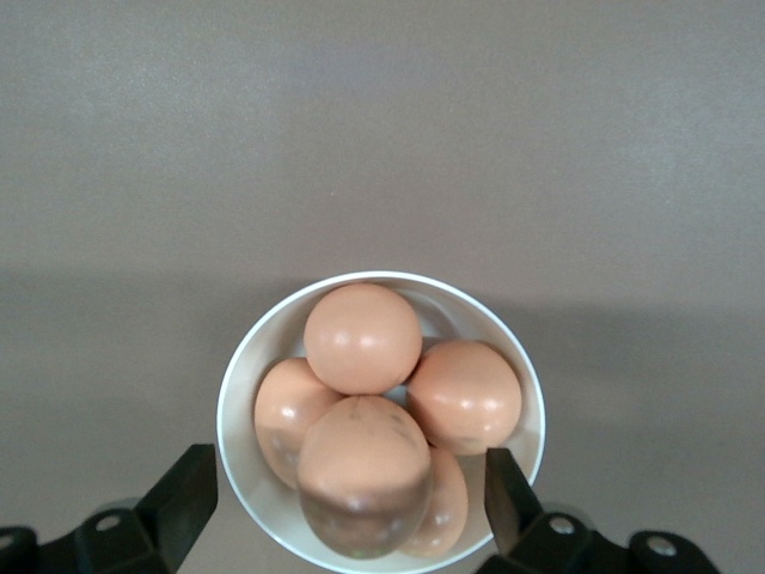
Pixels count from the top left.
(1) Measure the sideways offset of the smooth orange-brown egg at column 365, row 475 from the jaws. Answer in a sentence.
Solution: The left-right offset of the smooth orange-brown egg at column 365, row 475 with respect to the end effector is 0.005 meters to the right.
(2) Measure the sideways offset of the bowl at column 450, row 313 from the jaws. Answer in a sentence.
Solution: The left-right offset of the bowl with respect to the end effector is 0.038 meters to the right.
(3) need the TCP aimed at the bowl, camera frame up or down? Answer in a sentence.
Solution: For the fingers to point right at the bowl, the wrist-cam view says move up.
